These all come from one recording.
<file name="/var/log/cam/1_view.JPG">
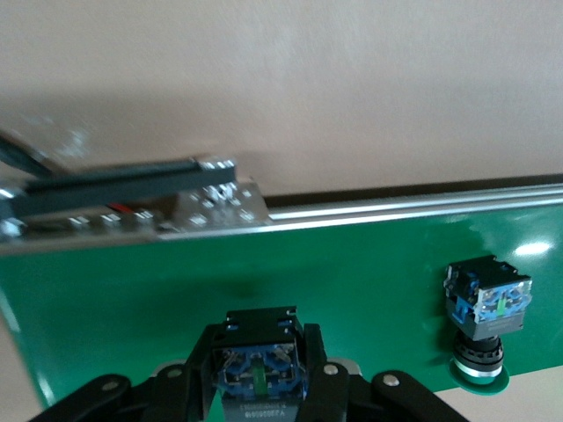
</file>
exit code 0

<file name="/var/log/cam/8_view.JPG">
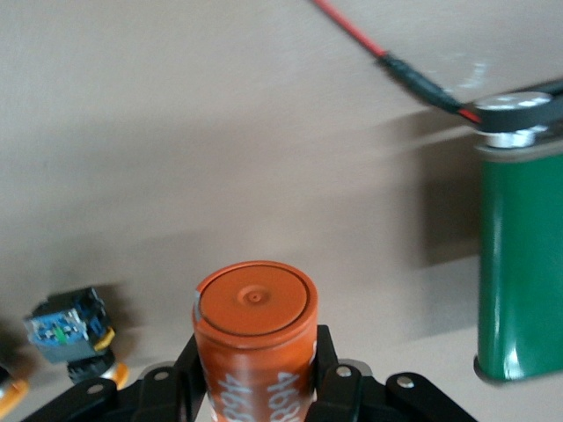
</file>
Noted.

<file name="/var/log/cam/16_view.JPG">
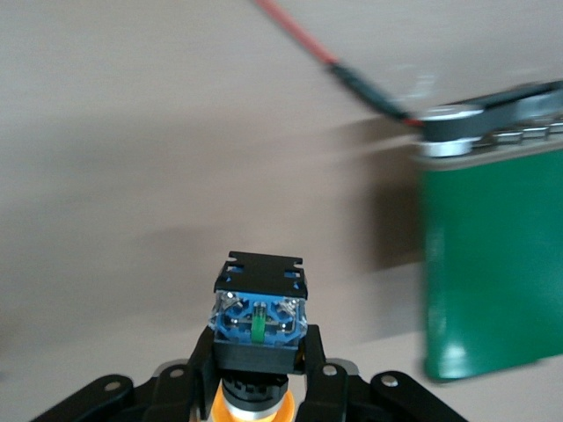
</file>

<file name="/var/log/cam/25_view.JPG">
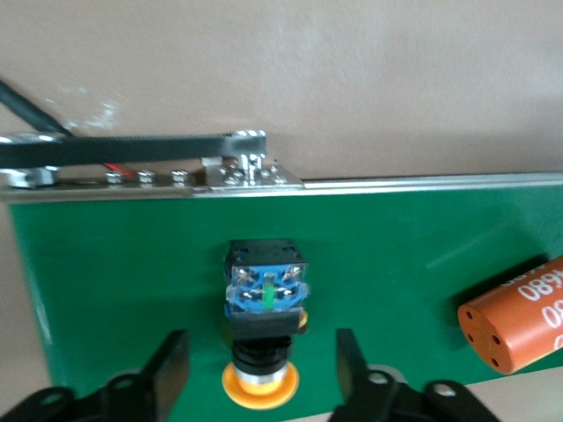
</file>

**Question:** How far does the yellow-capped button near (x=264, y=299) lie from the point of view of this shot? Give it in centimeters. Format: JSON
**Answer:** {"value_cm": 15.7}

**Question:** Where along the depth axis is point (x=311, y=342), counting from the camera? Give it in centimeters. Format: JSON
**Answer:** {"value_cm": 20.1}

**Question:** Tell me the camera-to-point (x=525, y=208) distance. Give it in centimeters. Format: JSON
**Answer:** {"value_cm": 20.7}

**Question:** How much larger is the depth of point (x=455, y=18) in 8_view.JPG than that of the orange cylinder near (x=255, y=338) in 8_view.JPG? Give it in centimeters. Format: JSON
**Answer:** {"value_cm": 8.9}

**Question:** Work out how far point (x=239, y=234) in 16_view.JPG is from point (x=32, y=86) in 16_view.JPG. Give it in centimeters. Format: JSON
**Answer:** {"value_cm": 14.8}

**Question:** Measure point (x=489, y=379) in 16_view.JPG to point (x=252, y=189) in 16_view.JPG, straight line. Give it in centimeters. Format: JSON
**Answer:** {"value_cm": 30.9}

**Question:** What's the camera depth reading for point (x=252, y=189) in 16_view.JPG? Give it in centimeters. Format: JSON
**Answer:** {"value_cm": 22.9}

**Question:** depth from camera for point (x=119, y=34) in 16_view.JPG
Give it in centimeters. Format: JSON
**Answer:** {"value_cm": 18.5}

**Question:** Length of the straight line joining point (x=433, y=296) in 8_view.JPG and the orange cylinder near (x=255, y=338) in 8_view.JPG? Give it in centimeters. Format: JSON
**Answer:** {"value_cm": 21.1}

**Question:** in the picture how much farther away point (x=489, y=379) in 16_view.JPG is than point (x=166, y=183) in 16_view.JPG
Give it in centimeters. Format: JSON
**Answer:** {"value_cm": 11.8}

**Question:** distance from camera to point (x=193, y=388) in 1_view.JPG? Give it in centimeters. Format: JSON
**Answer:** {"value_cm": 11.5}

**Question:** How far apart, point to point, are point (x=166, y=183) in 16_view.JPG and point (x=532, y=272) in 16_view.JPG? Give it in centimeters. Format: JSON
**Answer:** {"value_cm": 23.0}

